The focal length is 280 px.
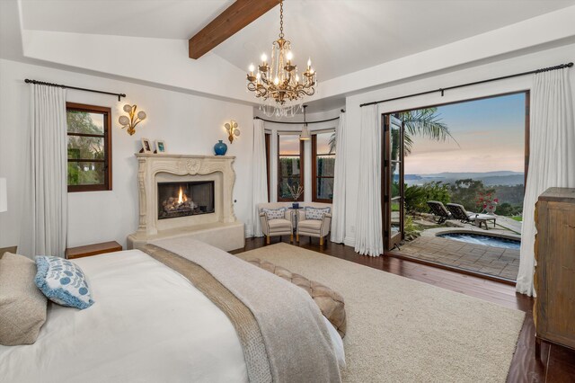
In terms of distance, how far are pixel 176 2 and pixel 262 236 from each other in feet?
14.2

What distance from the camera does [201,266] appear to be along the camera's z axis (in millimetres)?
2178

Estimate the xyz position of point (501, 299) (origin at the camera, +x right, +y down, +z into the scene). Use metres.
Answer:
(2.41, 1.22, 3.12)

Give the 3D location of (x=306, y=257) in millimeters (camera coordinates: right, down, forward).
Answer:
(321, 1096, 4605)

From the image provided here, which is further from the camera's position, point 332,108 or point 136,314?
point 332,108

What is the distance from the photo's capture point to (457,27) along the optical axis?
339 cm

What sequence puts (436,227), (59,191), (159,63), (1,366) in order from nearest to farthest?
(1,366) < (59,191) < (159,63) < (436,227)

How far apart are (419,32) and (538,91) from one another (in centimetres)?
154

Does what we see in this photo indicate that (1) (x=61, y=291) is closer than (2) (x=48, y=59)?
Yes

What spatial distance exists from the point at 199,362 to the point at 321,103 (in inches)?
210

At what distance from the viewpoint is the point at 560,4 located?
289cm

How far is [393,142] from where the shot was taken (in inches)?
204

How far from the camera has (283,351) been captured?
4.83 ft

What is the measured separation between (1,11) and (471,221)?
341 inches

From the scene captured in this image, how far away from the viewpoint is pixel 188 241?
291cm

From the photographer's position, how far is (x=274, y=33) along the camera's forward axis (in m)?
4.20

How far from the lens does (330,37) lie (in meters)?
4.07

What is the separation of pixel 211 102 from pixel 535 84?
477cm

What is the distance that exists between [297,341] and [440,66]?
13.0 ft

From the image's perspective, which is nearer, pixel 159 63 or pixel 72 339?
pixel 72 339

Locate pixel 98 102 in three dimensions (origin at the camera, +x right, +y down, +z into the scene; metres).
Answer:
(-2.70, -1.26, 3.96)

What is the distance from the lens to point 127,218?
14.1ft

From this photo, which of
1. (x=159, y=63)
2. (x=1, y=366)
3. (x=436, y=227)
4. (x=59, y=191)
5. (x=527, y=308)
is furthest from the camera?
(x=436, y=227)
